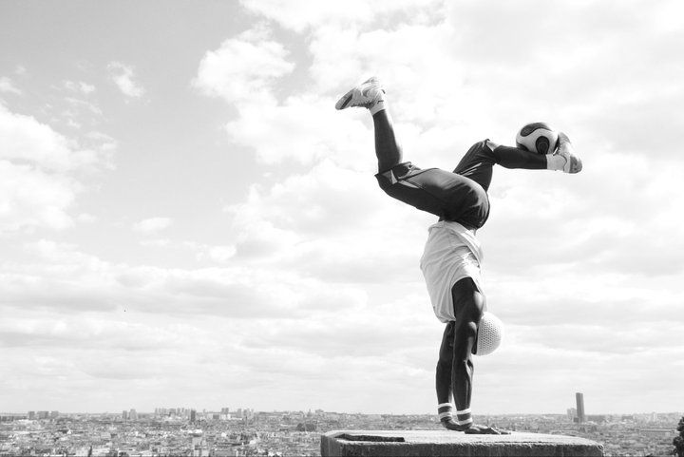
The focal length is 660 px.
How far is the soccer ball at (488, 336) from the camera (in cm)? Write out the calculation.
Endpoints: (490, 312), (481, 356)
Real span ≈ 36.5 cm
Span in the image = √((490 - 481)² + (356 - 312)²) = 45 px
Depth = focal length · real span / span in the image = 660 · 36.5 / 45 = 535.3 cm
